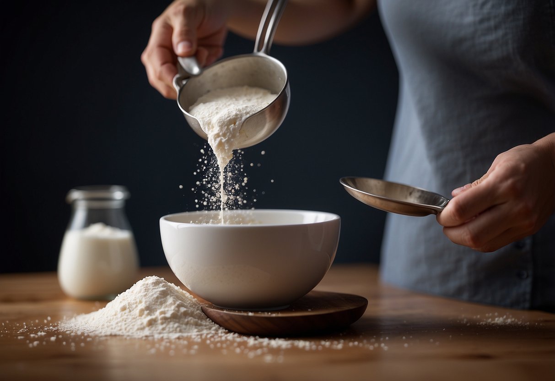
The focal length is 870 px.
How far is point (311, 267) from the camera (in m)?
0.707
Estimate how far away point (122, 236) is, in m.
0.930
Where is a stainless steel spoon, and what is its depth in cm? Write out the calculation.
Pixel: (395, 196)
Edges: (339, 182), (443, 207)
Size in pixels = sqrt((443 - 339)^2 + (207 - 182)^2) = 107 px
Physical size ≈ 9.1 cm
Depth = focal length * physical size / size in pixels = 870 * 9.1 / 107 = 74.0 cm
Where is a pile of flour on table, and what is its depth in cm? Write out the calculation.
Pixel: (147, 313)
Edges: (59, 325), (201, 310)
Size in pixels = sqrt((201 - 59)^2 + (325 - 310)^2) = 143 px
Physical size ≈ 11.5 cm
Depth = focal length * physical size / size in pixels = 870 * 11.5 / 143 = 70.0 cm
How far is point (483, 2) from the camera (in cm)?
79.5
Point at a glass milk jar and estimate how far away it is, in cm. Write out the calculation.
Pixel: (98, 244)
Edges: (94, 297), (101, 185)
Size in pixels = sqrt((101 - 94)^2 + (297 - 185)^2) = 112 px
Physical size ≈ 11.8 cm
Depth = focal length * physical size / size in pixels = 870 * 11.8 / 112 = 91.7 cm
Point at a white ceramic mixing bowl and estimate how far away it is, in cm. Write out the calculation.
Pixel: (251, 254)
Edges: (166, 256), (335, 254)
Size in pixels = sqrt((335 - 166)^2 + (256 - 254)^2) = 169 px
Physical size ≈ 13.5 cm
Depth = focal length * physical size / size in pixels = 870 * 13.5 / 169 = 69.5 cm
